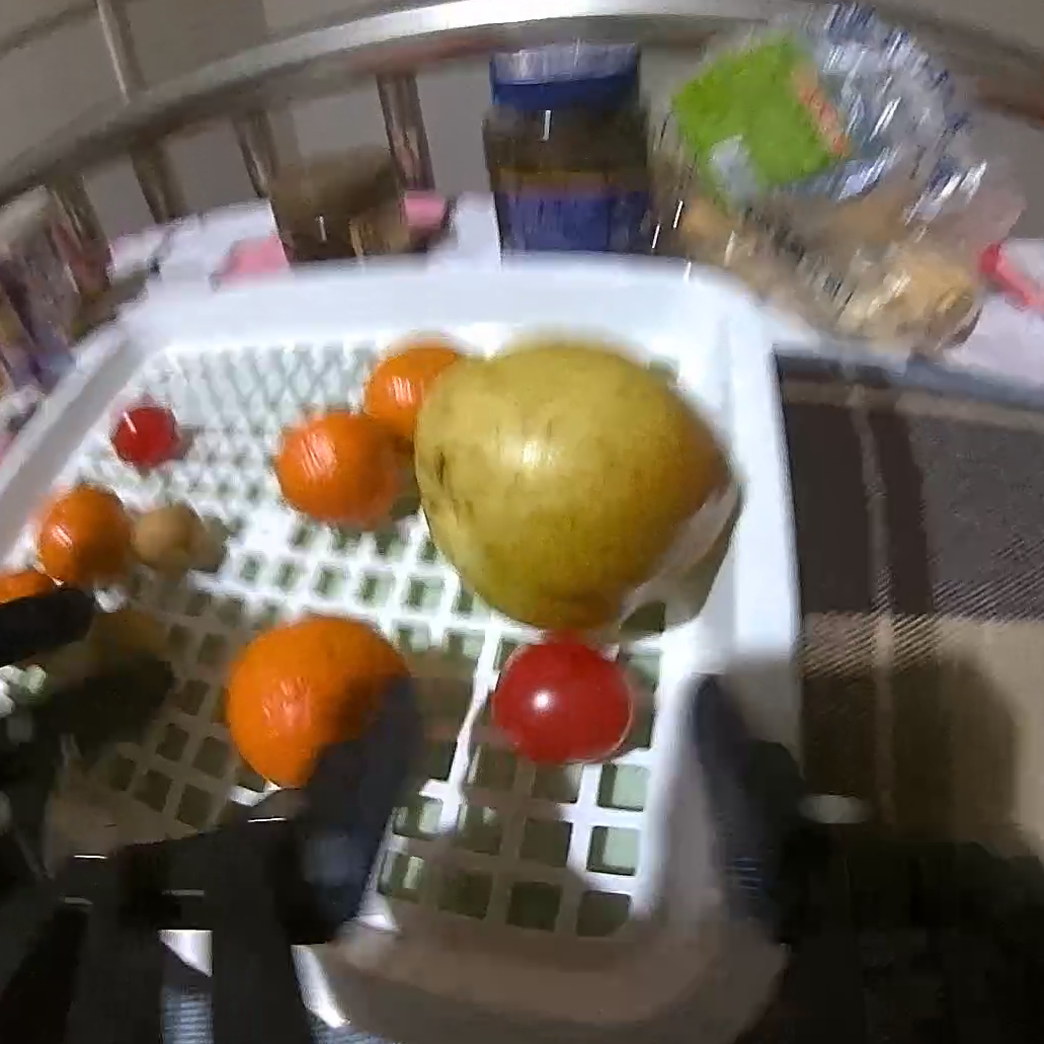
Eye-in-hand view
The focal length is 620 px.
Q: If an editor dragged the two together until they overlapped, respecting occlusion by depth, which of the jar at (567,128) or the pear at (567,475) would get covered?
A: The jar.
Q: The left gripper takes the jar at (567,128) and the right gripper takes the cherry tomato at (562,703), both held across their width. Which gripper is closed further, left arm or right arm?
A: Right arm.
Q: Making a collage where they overlap and the real depth order is kept, which of the jar at (567,128) or the cherry tomato at (562,703) goes in front?
A: The cherry tomato.
Q: Which of the cherry tomato at (562,703) or the pear at (567,475) would a wiper moving downward from the image's top border reach sooner?
A: The pear.
